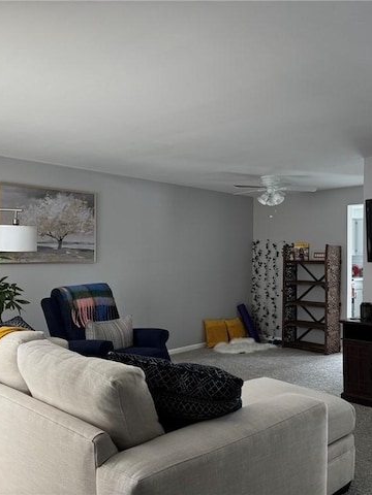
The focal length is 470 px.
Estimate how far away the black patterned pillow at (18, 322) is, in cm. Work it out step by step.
Edges: (2, 324), (34, 329)
True span ~ 24.6 cm
Apparent span = sqrt((34 - 2)**2 + (329 - 324)**2) = 32 px
Distance from the camera = focal length * true span / apparent span = 470 * 24.6 / 32 = 361.3 cm
